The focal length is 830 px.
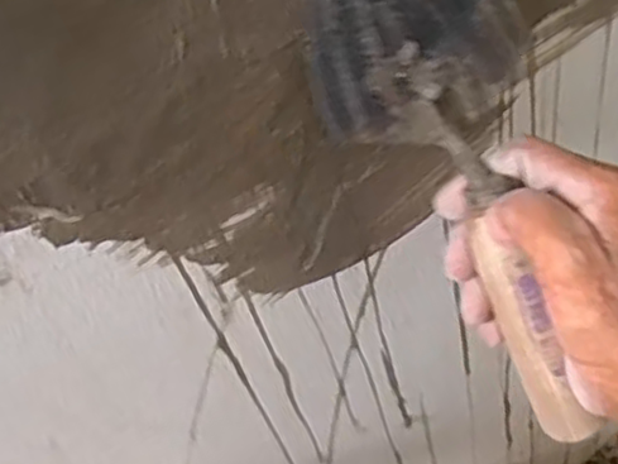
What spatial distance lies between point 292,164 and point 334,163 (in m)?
0.02

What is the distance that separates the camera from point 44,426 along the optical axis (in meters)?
0.39

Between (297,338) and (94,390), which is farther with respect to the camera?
(297,338)

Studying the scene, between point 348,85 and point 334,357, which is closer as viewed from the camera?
point 348,85

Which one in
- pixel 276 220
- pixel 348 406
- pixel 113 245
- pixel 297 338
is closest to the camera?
pixel 113 245

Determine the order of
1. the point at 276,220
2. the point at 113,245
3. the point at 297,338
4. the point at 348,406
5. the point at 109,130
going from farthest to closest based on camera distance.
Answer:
the point at 348,406 → the point at 297,338 → the point at 276,220 → the point at 113,245 → the point at 109,130

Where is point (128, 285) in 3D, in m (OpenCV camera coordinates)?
(-0.072, 0.021, 0.365)

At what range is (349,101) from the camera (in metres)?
0.34

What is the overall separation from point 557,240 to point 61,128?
18.4 cm

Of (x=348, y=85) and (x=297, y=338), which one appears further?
(x=297, y=338)

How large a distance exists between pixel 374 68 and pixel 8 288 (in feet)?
0.53

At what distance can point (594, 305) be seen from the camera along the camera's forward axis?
12.19 inches

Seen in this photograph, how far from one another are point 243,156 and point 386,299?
0.513 ft

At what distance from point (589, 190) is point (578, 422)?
0.371 feet

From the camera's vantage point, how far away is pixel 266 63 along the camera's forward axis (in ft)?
1.08

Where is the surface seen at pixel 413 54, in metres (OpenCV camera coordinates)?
(0.044, -0.073, 0.337)

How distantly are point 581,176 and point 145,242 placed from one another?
0.592ft

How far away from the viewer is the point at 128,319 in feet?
1.24

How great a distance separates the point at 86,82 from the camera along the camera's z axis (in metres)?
0.30

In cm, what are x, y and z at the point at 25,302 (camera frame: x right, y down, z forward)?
(-10.5, 2.6, 34.4)

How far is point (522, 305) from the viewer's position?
0.35m

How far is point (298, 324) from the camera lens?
447mm

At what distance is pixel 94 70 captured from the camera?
29.4cm
